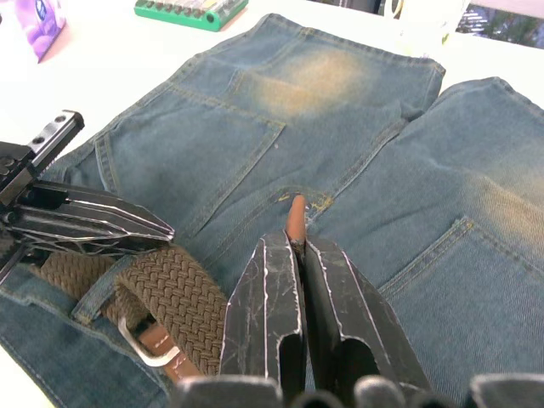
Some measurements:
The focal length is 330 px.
[INFO] the spot at <435, 169> depth value: 28.7 cm
[INFO] the spot at <515, 221> z-depth: 26.4 cm
[INFO] spatial distance the spot at <435, 169> to the spot at <524, 274>: 10.2 cm
[INFO] the spot at <413, 36> ↔ the spot at <405, 150> distance: 21.1 cm
[INFO] the spot at <284, 237>-to-spot at <524, 274> depth gap: 15.1 cm
[INFO] the spot at <413, 36> distance to camera: 41.5 cm
